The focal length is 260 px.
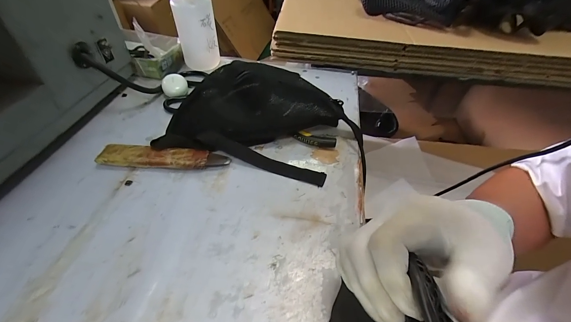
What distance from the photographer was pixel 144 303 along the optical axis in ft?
0.86

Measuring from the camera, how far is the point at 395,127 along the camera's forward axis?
100.1 centimetres

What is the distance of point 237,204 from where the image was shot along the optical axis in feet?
1.14

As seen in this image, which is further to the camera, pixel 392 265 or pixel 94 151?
pixel 94 151

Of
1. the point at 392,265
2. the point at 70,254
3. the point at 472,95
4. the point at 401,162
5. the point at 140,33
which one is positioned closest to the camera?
the point at 392,265

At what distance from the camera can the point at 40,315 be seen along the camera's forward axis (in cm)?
25.2

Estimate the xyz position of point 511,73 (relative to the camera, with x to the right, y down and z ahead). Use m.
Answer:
(0.507, -0.195, 0.581)

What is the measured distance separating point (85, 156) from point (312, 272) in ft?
1.23

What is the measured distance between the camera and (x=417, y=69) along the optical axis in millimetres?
598

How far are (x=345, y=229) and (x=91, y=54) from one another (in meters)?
0.48

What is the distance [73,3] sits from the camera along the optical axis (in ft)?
1.29

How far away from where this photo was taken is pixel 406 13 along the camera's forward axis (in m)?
0.63

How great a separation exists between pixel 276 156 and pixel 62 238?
285 mm

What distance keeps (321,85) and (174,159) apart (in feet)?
1.15

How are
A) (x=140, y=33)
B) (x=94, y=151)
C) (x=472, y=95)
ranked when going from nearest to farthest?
(x=94, y=151) < (x=140, y=33) < (x=472, y=95)

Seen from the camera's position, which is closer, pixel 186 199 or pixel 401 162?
pixel 186 199

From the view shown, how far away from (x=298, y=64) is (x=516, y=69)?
48.1 centimetres

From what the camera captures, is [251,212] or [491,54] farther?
[491,54]

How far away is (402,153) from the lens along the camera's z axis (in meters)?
0.89

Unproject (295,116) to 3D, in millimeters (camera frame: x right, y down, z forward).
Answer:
(16, -72, 424)

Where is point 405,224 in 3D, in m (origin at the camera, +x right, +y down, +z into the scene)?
(0.080, 0.042, 0.173)

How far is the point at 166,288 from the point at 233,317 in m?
0.08

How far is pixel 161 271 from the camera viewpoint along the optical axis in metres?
0.28
